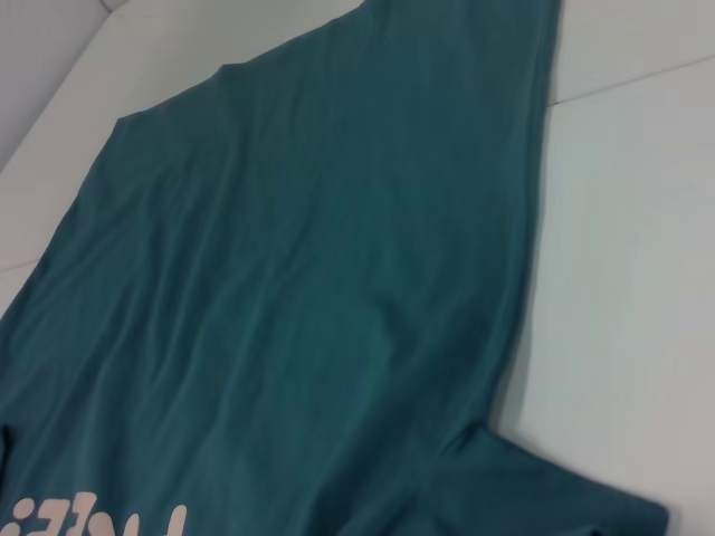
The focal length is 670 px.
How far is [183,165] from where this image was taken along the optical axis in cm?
62.6

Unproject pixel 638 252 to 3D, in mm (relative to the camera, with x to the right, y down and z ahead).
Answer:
(123, -8, 307)

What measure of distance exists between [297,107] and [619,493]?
0.418 m

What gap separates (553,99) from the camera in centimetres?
40.3

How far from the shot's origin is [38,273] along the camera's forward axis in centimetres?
65.5

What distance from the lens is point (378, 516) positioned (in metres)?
0.292

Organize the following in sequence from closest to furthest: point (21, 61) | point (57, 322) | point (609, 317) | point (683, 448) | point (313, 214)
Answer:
point (683, 448) → point (609, 317) → point (313, 214) → point (57, 322) → point (21, 61)

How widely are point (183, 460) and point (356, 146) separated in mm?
241

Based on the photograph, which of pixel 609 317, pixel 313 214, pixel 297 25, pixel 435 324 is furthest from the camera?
pixel 297 25

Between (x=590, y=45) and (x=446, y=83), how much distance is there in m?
0.099

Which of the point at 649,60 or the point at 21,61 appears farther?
the point at 21,61

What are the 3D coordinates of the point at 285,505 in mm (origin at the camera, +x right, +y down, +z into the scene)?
(-38, 112, 326)

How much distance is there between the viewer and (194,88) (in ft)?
2.379

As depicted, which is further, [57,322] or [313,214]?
[57,322]

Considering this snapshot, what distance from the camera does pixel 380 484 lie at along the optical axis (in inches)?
11.89

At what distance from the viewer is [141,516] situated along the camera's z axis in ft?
1.240

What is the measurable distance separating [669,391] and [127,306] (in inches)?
15.82

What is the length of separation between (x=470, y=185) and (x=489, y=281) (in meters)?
0.076

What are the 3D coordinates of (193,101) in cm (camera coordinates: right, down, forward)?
(-17.6, -17.7, 70.5)

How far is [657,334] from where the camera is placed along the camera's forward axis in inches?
10.98

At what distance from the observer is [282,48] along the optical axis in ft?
2.175

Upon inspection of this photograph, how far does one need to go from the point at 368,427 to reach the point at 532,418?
3.15 inches

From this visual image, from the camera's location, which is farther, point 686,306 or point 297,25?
point 297,25
